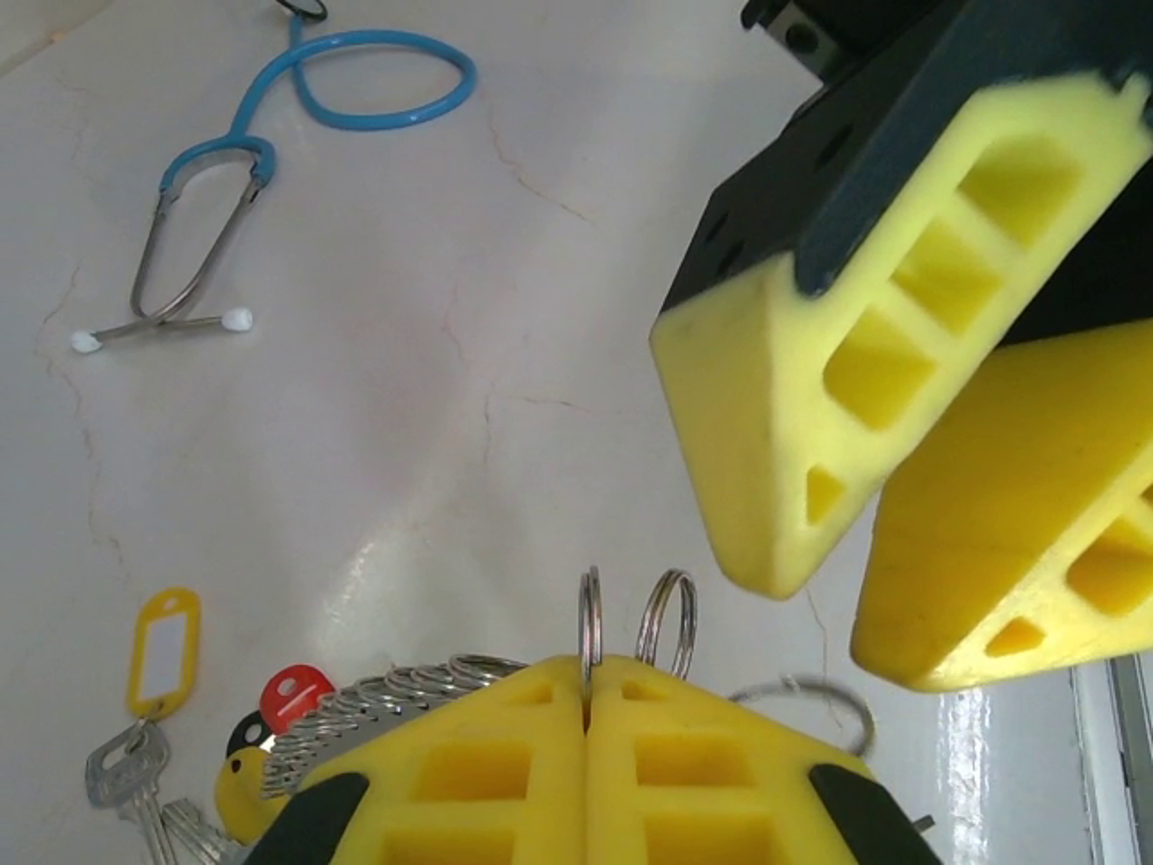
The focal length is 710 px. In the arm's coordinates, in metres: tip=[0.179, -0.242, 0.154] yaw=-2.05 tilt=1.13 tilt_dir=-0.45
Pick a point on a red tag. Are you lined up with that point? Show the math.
Red tag: at (294, 692)
Where the gripper would land if lowered straight down: (623, 857)
Error right in the picture ~ -0.104 m
Error up in the picture ~ 0.046 m
Picture right, in the arm's axes = (cos(yaw), sin(yaw)) = (cos(-2.05), sin(-2.05)) = (-0.461, -0.887)
Picture up, in the arm's axes = (-sin(yaw), cos(yaw)) = (0.887, -0.461)
Move = error right * picture right + error up * picture up = -0.104 * (-0.461, -0.887) + 0.046 * (0.887, -0.461) = (0.089, 0.071) m
Target = tip + move = (0.179, -0.242) + (0.089, 0.071) = (0.268, -0.171) m
Length of the move = sqrt(0.089**2 + 0.071**2) = 0.114 m
Lined up (within 0.02 m)? 0.114 >= 0.02, so no
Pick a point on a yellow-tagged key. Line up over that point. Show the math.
Yellow-tagged key: at (166, 644)
Where the gripper would land if lowered straight down: (623, 857)
Error right in the picture ~ -0.160 m
Error up in the picture ~ 0.067 m
Picture right, in the arm's axes = (cos(yaw), sin(yaw)) = (cos(-2.05), sin(-2.05)) = (-0.461, -0.887)
Picture up, in the arm's axes = (-sin(yaw), cos(yaw)) = (0.887, -0.461)
Move = error right * picture right + error up * picture up = -0.160 * (-0.461, -0.887) + 0.067 * (0.887, -0.461) = (0.133, 0.111) m
Target = tip + move = (0.179, -0.242) + (0.133, 0.111) = (0.312, -0.131) m
Length of the move = sqrt(0.133**2 + 0.111**2) = 0.173 m
Already lined up (within 0.02 m)? 0.173 >= 0.02, so no
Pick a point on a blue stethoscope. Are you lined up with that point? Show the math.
Blue stethoscope: at (429, 109)
Where the gripper would land if lowered straight down: (623, 857)
Error right in the picture ~ -0.105 m
Error up in the picture ~ 0.412 m
Picture right, in the arm's axes = (cos(yaw), sin(yaw)) = (cos(-2.05), sin(-2.05)) = (-0.461, -0.887)
Picture up, in the arm's axes = (-sin(yaw), cos(yaw)) = (0.887, -0.461)
Move = error right * picture right + error up * picture up = -0.105 * (-0.461, -0.887) + 0.412 * (0.887, -0.461) = (0.414, -0.097) m
Target = tip + move = (0.179, -0.242) + (0.414, -0.097) = (0.593, -0.339) m
Length of the move = sqrt(0.414**2 + (-0.097)**2) = 0.425 m
Lined up (within 0.02 m)? 0.425 >= 0.02, so no
